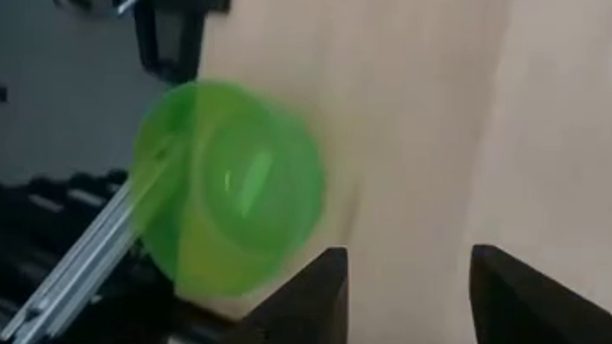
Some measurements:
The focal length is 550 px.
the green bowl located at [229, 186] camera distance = 13.6 in
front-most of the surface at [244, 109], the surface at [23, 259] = The surface at [244, 109]
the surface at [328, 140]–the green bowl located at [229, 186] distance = 2.8 in
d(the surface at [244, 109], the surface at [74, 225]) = 7.8 in
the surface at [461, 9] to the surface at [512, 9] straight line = 1.0 in
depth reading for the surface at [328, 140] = 12.6 in
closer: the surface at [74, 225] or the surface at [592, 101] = The surface at [592, 101]
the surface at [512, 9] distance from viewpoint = 10.1 in
